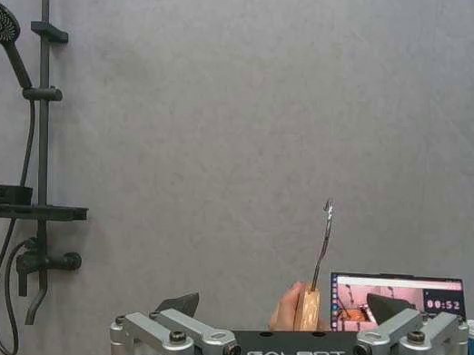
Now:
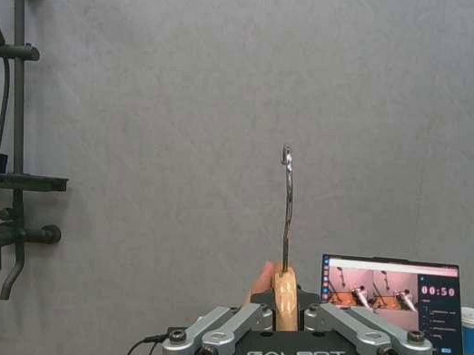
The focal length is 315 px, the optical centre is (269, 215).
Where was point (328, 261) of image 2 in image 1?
[336, 279]
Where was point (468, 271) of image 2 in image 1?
[471, 284]
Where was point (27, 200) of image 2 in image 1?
[50, 229]
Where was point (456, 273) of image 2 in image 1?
[460, 287]
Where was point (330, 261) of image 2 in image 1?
[339, 278]
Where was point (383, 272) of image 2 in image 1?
[390, 288]
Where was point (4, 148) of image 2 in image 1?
[29, 182]
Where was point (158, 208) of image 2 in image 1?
[173, 233]
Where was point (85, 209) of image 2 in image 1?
[104, 236]
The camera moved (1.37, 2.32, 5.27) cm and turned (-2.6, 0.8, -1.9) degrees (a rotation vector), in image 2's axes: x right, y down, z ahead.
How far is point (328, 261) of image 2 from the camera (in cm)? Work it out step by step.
Match in image 1: (336, 279)
Lens distortion: small
Corrected for the turn = (336, 279) rotated by (2.6, -0.8, 1.9) degrees = (329, 266)
Disparity in y = 266 - 261 = 5 px, too small to triangulate
Depth: about 82.0 cm
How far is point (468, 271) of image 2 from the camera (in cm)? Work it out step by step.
Match in image 1: (471, 284)
Lens distortion: small
Corrected for the turn = (471, 284) rotated by (2.6, -0.8, 1.9) degrees = (461, 275)
Disparity in x = 461 - 468 = -7 px, too small to triangulate
Depth: about 98.6 cm
